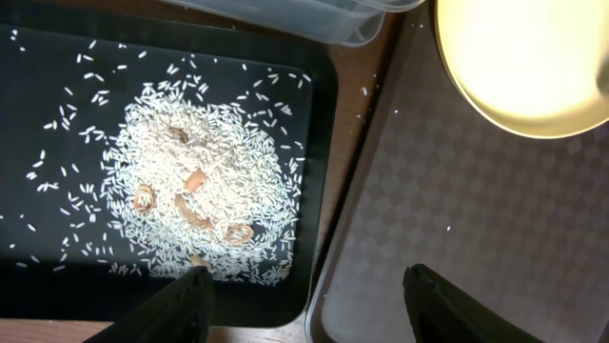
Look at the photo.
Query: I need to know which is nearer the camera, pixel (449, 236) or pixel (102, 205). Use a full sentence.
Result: Looking at pixel (449, 236) and pixel (102, 205), what sits nearer the lens is pixel (102, 205).
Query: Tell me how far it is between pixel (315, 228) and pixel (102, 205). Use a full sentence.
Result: The Euclidean distance from pixel (315, 228) to pixel (102, 205) measures 15.3cm.
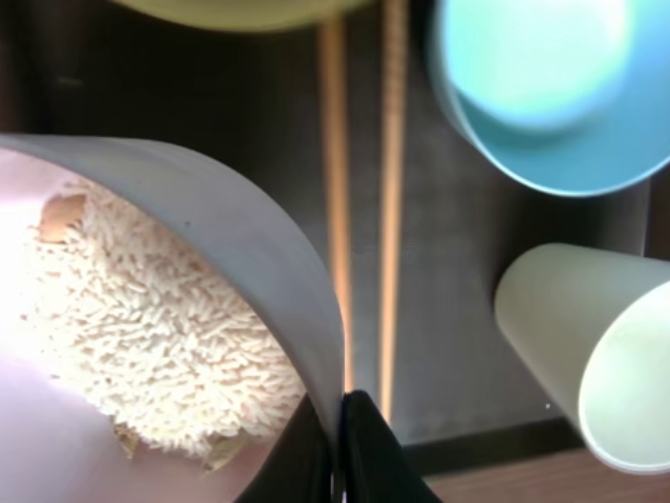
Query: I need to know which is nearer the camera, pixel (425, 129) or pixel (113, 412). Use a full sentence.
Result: Looking at pixel (425, 129) and pixel (113, 412), what sits nearer the lens is pixel (113, 412).
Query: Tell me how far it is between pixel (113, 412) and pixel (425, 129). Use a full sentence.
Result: The Euclidean distance from pixel (113, 412) to pixel (425, 129) measures 16.5cm.
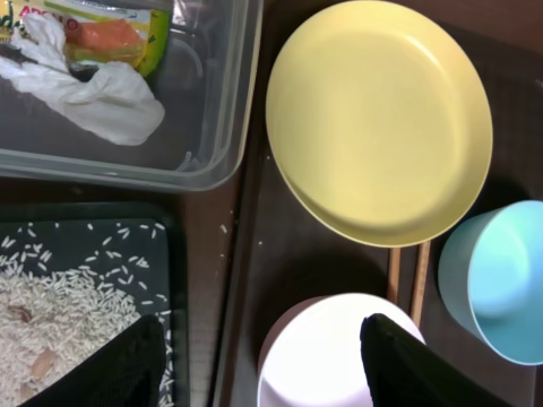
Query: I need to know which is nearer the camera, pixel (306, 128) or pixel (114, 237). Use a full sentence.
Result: Looking at pixel (306, 128) and pixel (114, 237), what sits nearer the lens is pixel (114, 237).
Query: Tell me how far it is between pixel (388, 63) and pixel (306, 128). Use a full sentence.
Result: The Euclidean distance from pixel (388, 63) to pixel (306, 128) measures 9.0cm.
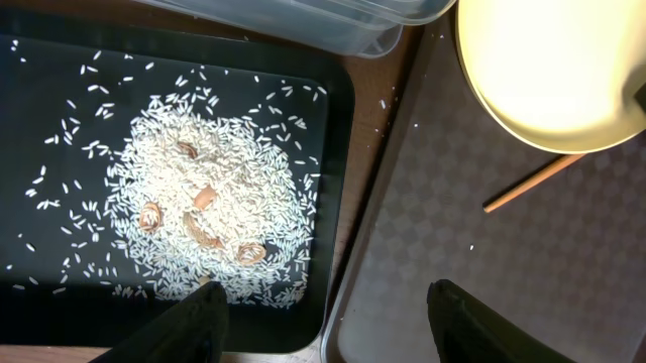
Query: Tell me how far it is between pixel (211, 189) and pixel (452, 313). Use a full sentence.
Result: The Euclidean distance from pixel (211, 189) to pixel (452, 313) measures 17.8cm.
